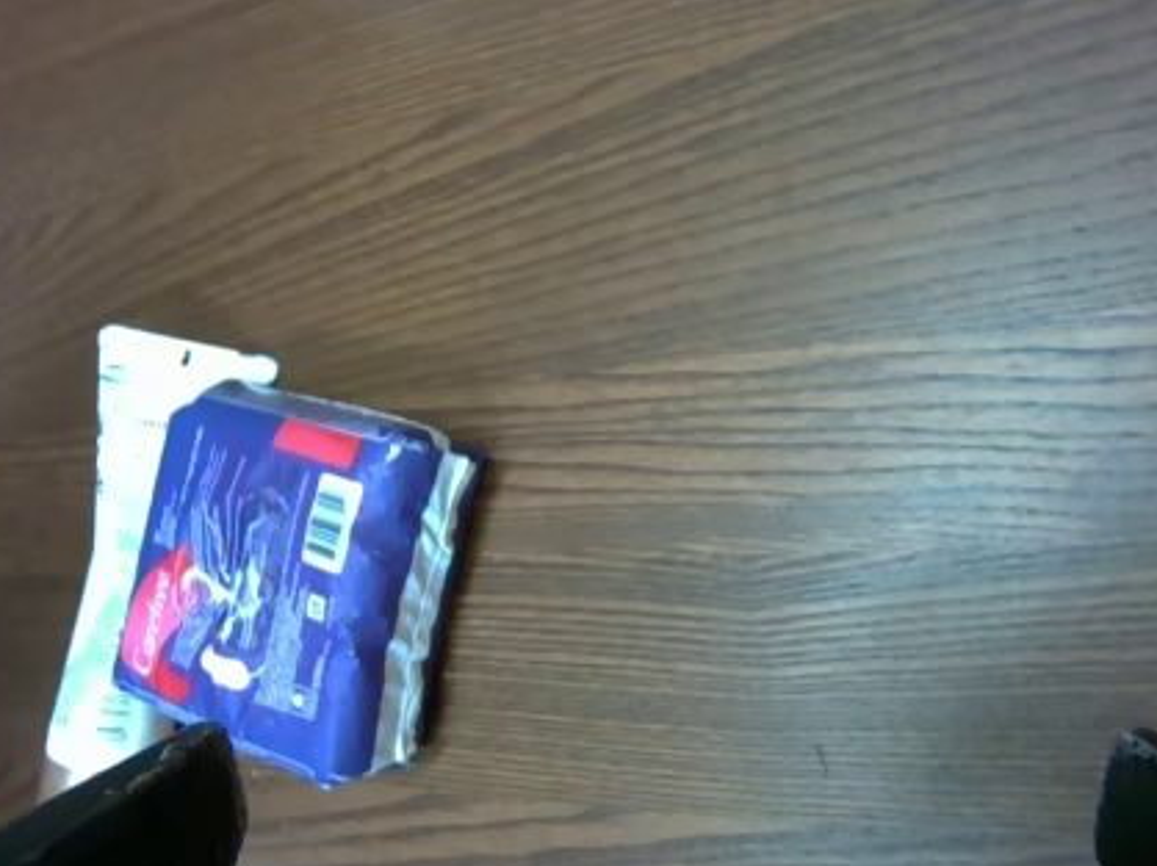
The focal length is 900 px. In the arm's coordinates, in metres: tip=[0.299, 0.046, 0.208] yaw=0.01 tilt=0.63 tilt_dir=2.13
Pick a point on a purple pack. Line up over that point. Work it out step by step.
Purple pack: pixel (314, 496)
Where the gripper would land: (898, 612)
Error right in the image ~ -0.197 m
Error up in the image ~ 0.038 m
Image right, in the arm's axes = (cos(yaw), sin(yaw)) = (cos(0.01), sin(0.01)) = (1.000, 0.010)
Image up, in the arm's axes = (-sin(yaw), cos(yaw)) = (-0.010, 1.000)
Move = error right * image right + error up * image up = -0.197 * (1.000, 0.010) + 0.038 * (-0.010, 1.000) = (-0.197, 0.036) m
Goal = tip + move = (0.299, 0.046) + (-0.197, 0.036) = (0.102, 0.082) m
Distance to move = sqrt((-0.197)**2 + 0.036**2) = 0.200 m
Lined up before moving (within 0.02 m)? 0.200 >= 0.02, so no
